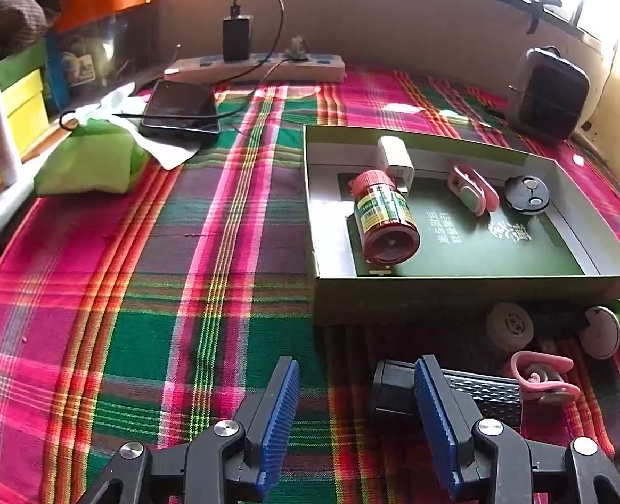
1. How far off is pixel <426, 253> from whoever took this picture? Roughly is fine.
Pixel <426, 253> sits about 19 cm away.
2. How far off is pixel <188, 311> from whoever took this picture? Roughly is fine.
Pixel <188, 311> sits about 16 cm away.
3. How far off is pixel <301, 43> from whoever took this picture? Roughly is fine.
Pixel <301, 43> sits about 42 cm away.
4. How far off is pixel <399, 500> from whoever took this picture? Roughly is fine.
Pixel <399, 500> sits about 10 cm away.
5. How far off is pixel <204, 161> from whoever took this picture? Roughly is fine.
Pixel <204, 161> sits about 26 cm away.
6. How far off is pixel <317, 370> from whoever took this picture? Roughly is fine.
Pixel <317, 370> sits about 14 cm away.
